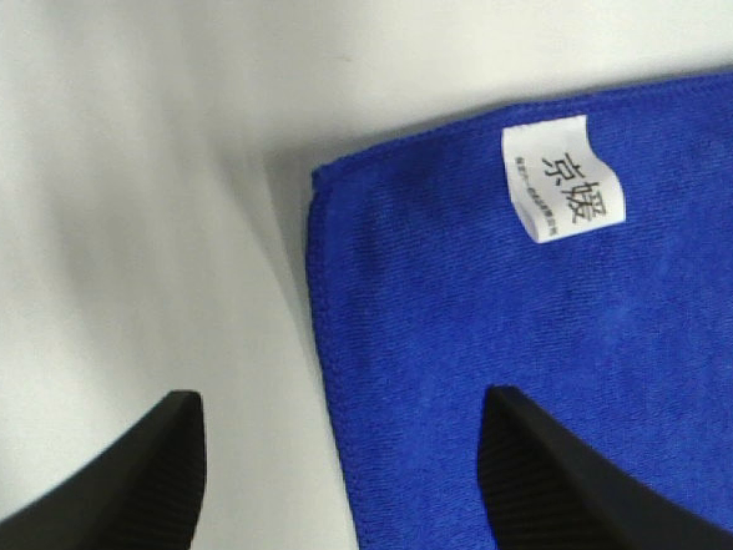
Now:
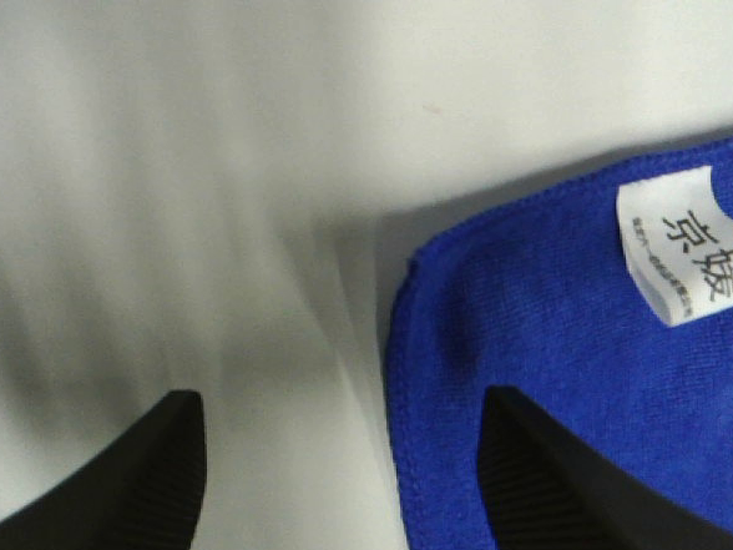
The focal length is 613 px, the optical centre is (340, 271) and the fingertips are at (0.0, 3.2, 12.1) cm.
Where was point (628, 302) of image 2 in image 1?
[517, 231]
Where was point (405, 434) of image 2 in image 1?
[327, 334]
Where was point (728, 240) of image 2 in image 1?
[594, 176]
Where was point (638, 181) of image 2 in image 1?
[520, 125]
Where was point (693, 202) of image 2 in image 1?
[570, 146]
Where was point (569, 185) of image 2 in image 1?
[458, 125]
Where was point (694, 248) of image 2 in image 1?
[565, 182]
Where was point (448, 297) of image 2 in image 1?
[359, 218]
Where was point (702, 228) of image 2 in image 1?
[574, 167]
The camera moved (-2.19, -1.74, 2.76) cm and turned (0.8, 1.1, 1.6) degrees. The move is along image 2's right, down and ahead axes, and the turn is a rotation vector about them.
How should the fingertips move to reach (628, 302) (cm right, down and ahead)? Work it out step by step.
In image 1: (517, 231)
Lens distortion: small
Without the rotation = (517, 231) rotated by (-0.8, -1.1, -1.6) degrees = (503, 235)
Disparity in x = 503 - 628 = -125 px
Pixels from centre = 503 - 340 = 163 px
Depth = (focal length * move right - pixels from centre * move ahead) / disparity = (613 * (-2.19) - 163 * 2.76) / (-125) = (-1342.47 - 449.88) / (-125) = -1792.35 / (-125) = 14.3 cm
Right of the camera = (x - centre x) * depth / focal length = (628 - 340) * 14.3 / 613 = 6.7 cm
Down from the camera = (y - centre y) * depth / focal length = (302 - 271) * 14.3 / 613 = 0.7 cm
Offset = (right, down, depth) - fingertips = (6.7, 0.7, 14.3) - (0.0, 3.2, 12.1) = (6.7, -2.5, 2.2) cm
Is that point where the fingertips would close? no
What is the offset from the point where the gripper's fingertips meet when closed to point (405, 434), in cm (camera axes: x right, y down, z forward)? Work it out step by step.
In image 1: (327, 334)
Lens distortion: small
Without the rotation = (327, 334) rotated by (-0.8, -1.1, -1.6) degrees = (317, 343)
Disparity in y = 343 - 434 = -91 px
Pixels from centre = 343 - 271 = 72 px
Depth = (focal length * move down - pixels from centre * move ahead) / disparity = (613 * (-1.74) - 72 * 2.76) / (-91) = (-1066.62 - 198.72) / (-91) = -1265.34 / (-91) = 13.9 cm
Right of the camera = (x - centre x) * depth / focal length = (405 - 340) * 13.9 / 613 = 1.5 cm
Down from the camera = (y - centre y) * depth / focal length = (434 - 271) * 13.9 / 613 = 3.7 cm
Offset = (right, down, depth) - fingertips = (1.5, 3.7, 13.9) - (0.0, 3.2, 12.1) = (1.5, 0.5, 1.8) cm
Is that point where the fingertips would close? no
